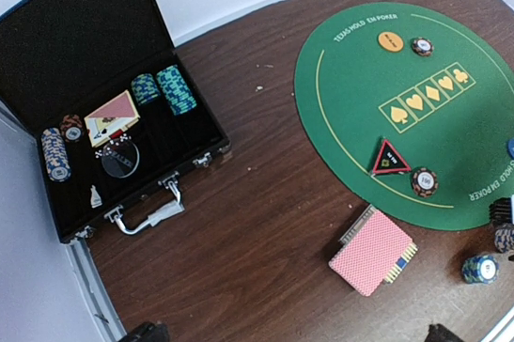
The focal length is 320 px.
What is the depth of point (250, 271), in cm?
40.5
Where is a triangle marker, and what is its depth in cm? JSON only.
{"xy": [390, 158], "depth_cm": 44.9}
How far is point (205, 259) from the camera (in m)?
0.408
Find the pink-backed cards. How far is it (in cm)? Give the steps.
Pixel: (373, 251)
Edge pixels: (347, 282), (396, 225)
Size in the image = √((396 - 347)² + (282 - 225)²) = 75 px
True size ≈ 9.6 cm
Depth = focal length × true size / size in the image = 320 × 9.6 / 75 = 41.0 cm
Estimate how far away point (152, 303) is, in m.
0.386
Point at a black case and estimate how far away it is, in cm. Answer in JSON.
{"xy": [93, 69], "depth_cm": 41.9}
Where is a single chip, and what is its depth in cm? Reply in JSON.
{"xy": [424, 180], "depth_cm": 43.9}
